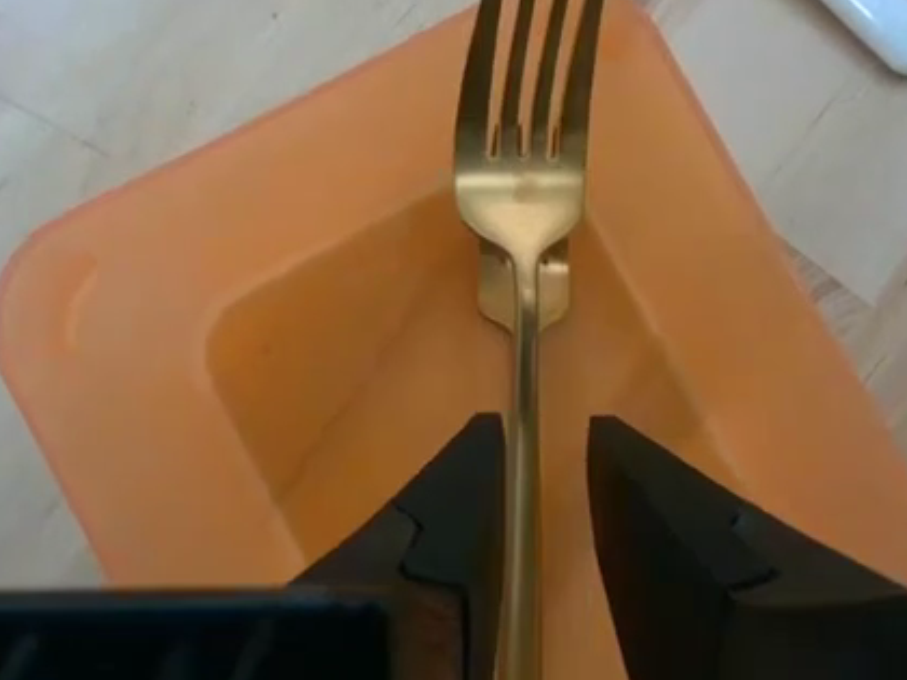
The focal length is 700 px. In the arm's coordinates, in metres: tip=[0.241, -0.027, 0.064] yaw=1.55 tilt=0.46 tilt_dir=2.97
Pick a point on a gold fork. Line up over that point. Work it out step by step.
Gold fork: pixel (523, 184)
Where the gripper would land: (501, 425)
Gap right in the picture ≈ -0.001 m
Gap up in the picture ≈ 0.049 m
Picture right, in the arm's axes = (cos(yaw), sin(yaw)) = (cos(1.55), sin(1.55)) = (0.021, 1.000)
Picture up, in the arm's axes = (-sin(yaw), cos(yaw)) = (-1.000, 0.021)
Move = gap right × picture right + gap up × picture up = -0.001 × (0.021, 1.000) + 0.049 × (-1.000, 0.021) = (-0.049, 0.000) m
New position = tip + move = (0.241, -0.027) + (-0.049, 0.000) = (0.192, -0.027) m
Length of the move = √((-0.049)² + 0.000²) = 0.049 m
Already lined up (within 0.02 m)? 0.049 ≥ 0.02, so no
